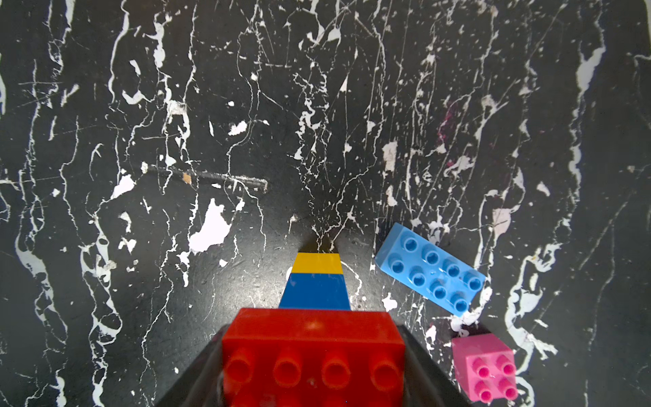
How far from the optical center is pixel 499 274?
0.170m

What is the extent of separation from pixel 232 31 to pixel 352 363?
0.655 feet

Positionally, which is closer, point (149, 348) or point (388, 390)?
point (388, 390)

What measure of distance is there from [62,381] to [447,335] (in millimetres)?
319

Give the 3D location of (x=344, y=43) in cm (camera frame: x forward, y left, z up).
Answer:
(16.0, -2.0, 10.7)

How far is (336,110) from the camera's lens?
0.164m

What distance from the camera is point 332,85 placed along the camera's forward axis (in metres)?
0.163

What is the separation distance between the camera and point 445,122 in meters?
0.162

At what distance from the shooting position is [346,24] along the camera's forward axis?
6.27 inches

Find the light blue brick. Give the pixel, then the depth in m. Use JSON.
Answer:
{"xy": [431, 270], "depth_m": 0.154}

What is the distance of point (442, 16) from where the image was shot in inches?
6.16

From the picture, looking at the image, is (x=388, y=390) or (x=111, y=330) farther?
(x=111, y=330)

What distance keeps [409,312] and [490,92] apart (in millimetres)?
160

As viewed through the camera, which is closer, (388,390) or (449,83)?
(388,390)

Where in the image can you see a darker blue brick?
(316,290)

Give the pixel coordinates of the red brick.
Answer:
(314,370)

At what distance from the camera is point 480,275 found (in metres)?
0.151

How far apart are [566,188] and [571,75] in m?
0.072

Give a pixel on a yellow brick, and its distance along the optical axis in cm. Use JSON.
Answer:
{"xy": [317, 263], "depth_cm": 15.3}

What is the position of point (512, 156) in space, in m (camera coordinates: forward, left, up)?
(0.162, -0.140, 0.033)

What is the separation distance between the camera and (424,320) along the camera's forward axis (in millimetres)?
176
